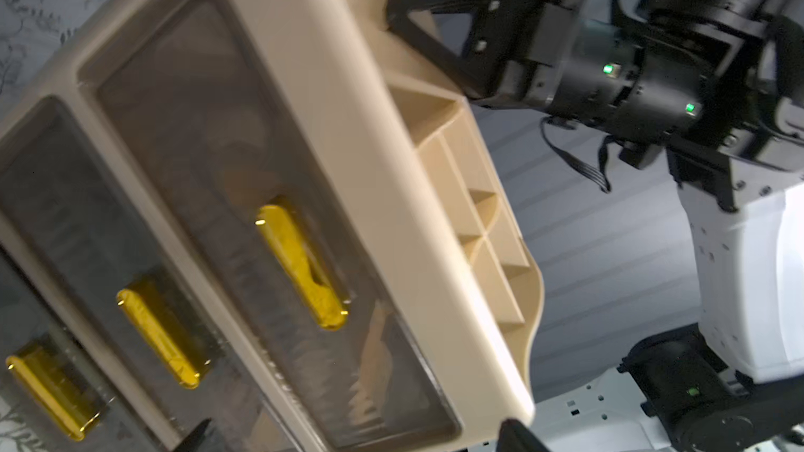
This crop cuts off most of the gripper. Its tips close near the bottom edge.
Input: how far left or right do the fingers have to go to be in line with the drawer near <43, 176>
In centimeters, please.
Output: Left by 12.8 centimeters.
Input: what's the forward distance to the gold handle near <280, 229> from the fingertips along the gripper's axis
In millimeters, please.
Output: 49 millimeters.
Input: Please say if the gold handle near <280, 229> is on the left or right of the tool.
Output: Left.
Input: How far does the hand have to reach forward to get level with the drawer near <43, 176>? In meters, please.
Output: 0.077 meters.
